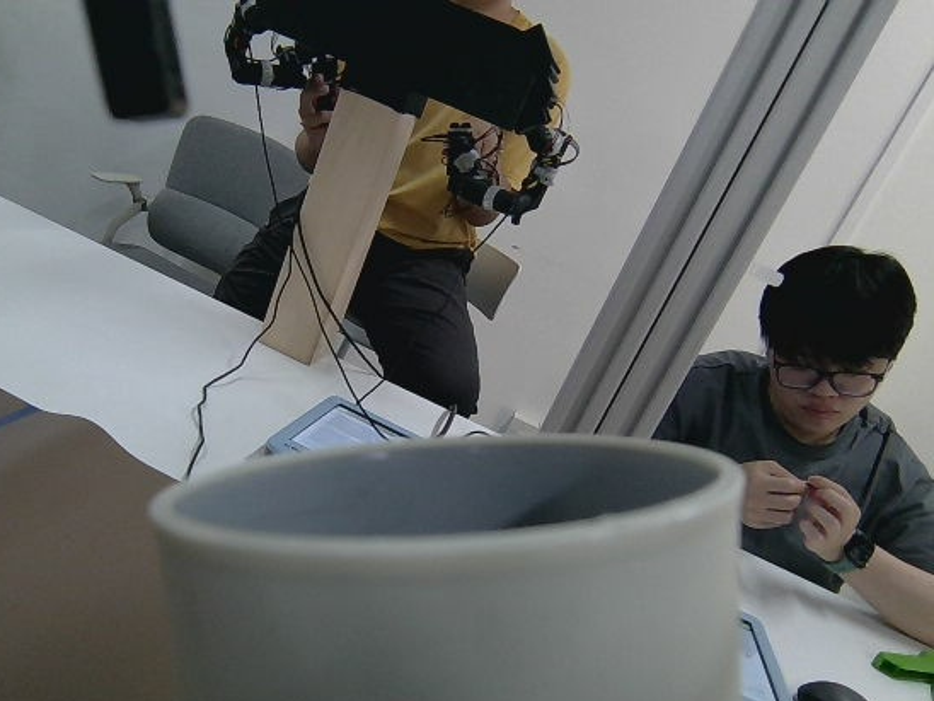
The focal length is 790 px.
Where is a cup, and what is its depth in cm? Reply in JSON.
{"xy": [462, 626], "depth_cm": 9.8}
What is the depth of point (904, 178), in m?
2.06
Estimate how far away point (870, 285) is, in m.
1.08
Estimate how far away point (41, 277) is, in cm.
115.6
